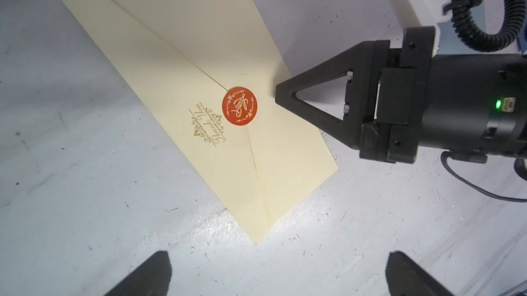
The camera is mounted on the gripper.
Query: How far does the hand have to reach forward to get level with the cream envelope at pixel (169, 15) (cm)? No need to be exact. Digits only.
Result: 11
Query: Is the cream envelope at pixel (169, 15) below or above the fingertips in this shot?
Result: above
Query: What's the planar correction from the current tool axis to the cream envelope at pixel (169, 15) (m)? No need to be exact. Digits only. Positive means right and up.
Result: -0.08, 0.09
